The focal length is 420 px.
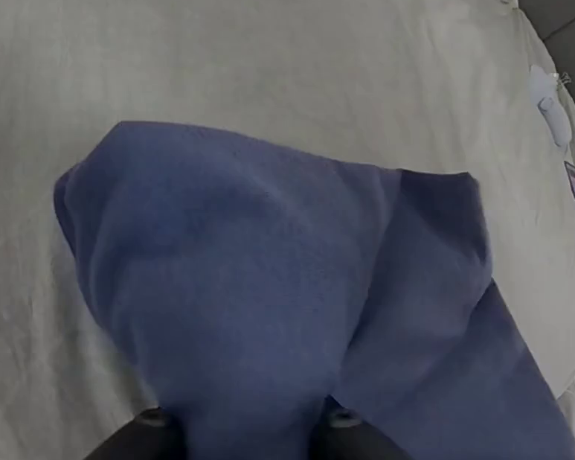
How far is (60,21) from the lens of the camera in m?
0.138

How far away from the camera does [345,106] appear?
0.781ft

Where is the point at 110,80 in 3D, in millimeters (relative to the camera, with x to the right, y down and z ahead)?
(-68, -58, 146)

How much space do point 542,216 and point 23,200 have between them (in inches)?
18.53

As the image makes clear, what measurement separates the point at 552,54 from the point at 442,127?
583mm

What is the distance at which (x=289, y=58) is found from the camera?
0.220 metres

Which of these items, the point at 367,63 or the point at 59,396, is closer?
the point at 59,396

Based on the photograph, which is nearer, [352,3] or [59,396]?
[59,396]

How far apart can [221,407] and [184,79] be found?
0.134 m

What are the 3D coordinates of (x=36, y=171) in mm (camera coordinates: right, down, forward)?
(-81, -18, 119)

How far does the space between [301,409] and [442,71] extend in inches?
13.74

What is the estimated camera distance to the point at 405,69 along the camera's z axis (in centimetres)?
30.8

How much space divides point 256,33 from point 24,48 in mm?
123

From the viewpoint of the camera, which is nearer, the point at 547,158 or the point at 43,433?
the point at 43,433

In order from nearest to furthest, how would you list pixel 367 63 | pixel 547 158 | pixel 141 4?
pixel 141 4
pixel 367 63
pixel 547 158

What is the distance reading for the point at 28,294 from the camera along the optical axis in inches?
4.26

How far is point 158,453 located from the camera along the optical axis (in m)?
0.079

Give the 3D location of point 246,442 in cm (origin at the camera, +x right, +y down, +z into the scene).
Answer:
(-0.9, 5.0, 9.2)

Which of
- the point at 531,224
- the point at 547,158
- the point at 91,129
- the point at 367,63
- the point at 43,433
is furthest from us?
the point at 547,158

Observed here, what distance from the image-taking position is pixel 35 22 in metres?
0.130

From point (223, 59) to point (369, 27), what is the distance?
160 mm

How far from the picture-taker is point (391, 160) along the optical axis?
0.825 ft

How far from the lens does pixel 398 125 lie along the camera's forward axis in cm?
27.1
